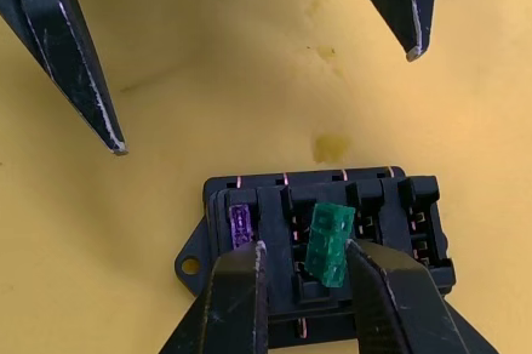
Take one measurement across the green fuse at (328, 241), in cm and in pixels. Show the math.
True span: about 1.9 cm
Endpoints: (322, 283), (335, 205)
Apparent span = sqrt((335 - 322)^2 + (283 - 205)^2) = 79 px
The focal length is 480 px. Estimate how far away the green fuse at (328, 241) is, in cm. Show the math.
Depth = focal length * true span / apparent span = 480 * 1.9 / 79 = 11.5 cm
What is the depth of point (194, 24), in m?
0.160
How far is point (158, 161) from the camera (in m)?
0.147
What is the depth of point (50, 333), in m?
0.130
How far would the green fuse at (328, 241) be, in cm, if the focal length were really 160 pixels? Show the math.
Depth = focal length * true span / apparent span = 160 * 1.9 / 79 = 3.8 cm
